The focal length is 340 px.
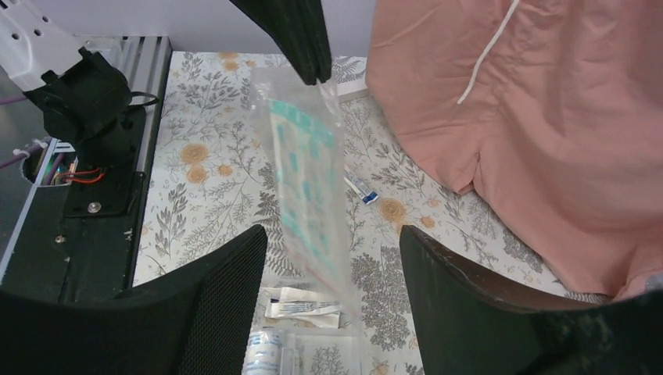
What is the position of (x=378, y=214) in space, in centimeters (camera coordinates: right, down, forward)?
(6.3, 3.3, 48.7)

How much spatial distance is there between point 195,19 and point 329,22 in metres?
0.255

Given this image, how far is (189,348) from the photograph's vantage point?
71 millimetres

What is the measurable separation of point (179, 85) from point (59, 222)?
28.8cm

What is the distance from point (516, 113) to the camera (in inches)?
16.78

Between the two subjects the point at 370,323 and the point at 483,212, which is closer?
the point at 370,323

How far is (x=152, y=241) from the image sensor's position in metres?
0.414

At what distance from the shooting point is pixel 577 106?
37.2cm

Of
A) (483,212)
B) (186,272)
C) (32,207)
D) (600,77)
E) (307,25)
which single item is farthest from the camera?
(483,212)

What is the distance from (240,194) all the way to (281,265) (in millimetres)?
120

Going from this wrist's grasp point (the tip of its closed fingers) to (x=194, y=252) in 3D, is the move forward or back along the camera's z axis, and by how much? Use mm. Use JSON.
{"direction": "forward", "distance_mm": 265}

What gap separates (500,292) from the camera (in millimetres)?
76

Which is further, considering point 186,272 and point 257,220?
point 257,220

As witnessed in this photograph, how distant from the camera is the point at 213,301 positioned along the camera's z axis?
84 millimetres

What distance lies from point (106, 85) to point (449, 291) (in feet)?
1.419

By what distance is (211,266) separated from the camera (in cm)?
9.6

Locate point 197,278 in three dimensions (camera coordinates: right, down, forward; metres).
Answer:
(-0.035, 0.022, 0.087)

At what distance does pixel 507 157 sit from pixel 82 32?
76.5 centimetres

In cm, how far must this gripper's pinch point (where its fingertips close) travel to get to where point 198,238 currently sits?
32.7

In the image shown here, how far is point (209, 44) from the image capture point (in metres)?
0.676

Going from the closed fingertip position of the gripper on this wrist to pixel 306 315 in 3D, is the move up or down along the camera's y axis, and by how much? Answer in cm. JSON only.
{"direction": "down", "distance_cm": 11.8}

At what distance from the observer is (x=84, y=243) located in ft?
1.306

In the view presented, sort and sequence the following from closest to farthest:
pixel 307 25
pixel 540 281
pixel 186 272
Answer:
pixel 186 272, pixel 307 25, pixel 540 281

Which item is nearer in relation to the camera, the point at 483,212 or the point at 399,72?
the point at 399,72

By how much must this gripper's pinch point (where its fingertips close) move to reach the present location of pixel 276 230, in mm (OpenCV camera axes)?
(-76, 34, 298)

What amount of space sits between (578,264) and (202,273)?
536mm

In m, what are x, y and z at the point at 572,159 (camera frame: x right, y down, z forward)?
(0.280, -0.037, 0.394)
